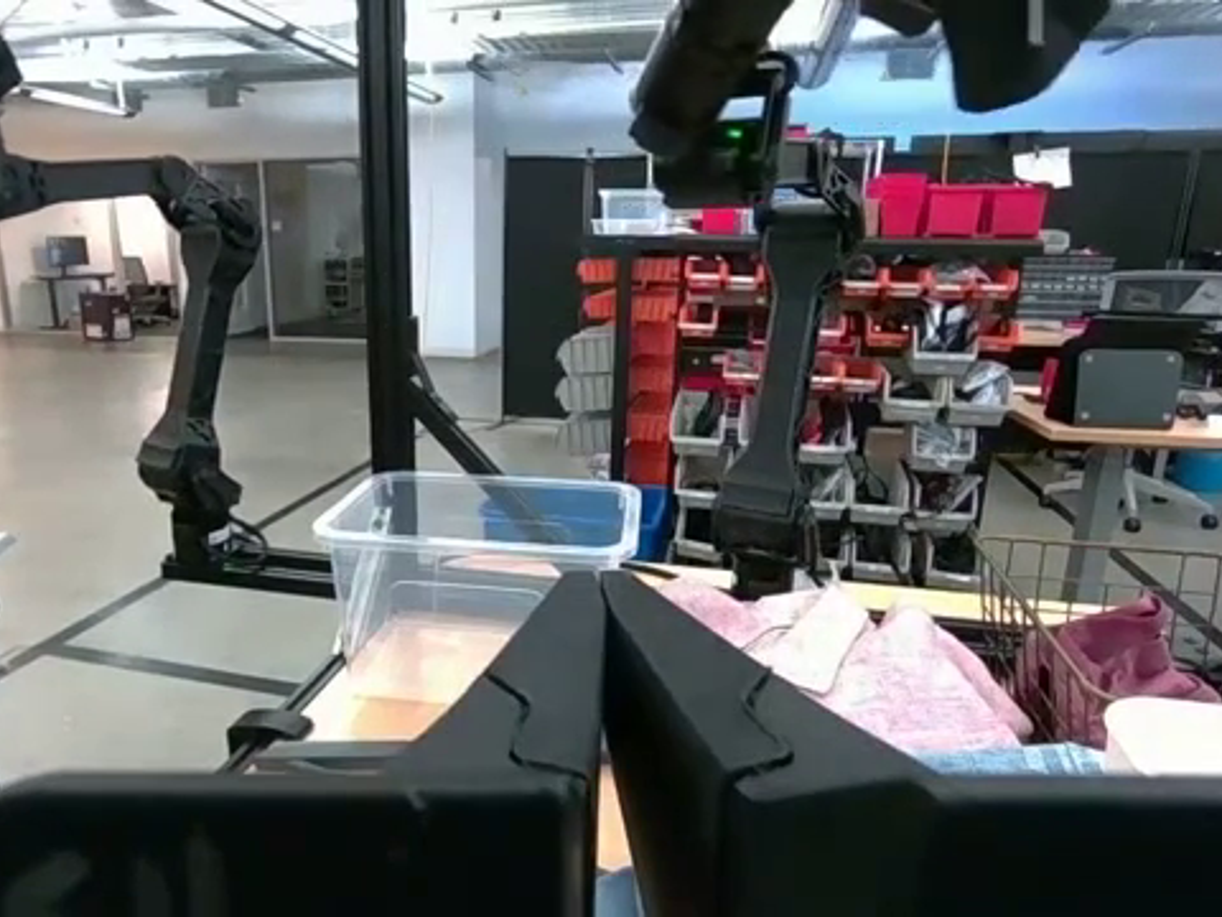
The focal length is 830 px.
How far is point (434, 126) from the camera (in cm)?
549.5
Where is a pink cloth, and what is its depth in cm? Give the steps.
Pixel: (1116, 653)
Opposite edges: (1031, 703), (1169, 650)
Apparent size = sqrt((1169 - 1031)^2 + (703 - 650)^2) = 148 px
Actual size ≈ 10.7 cm
Distance = focal length * actual size / apparent size = 830 * 10.7 / 148 = 60.0 cm
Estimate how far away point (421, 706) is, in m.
0.67
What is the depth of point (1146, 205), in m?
4.16
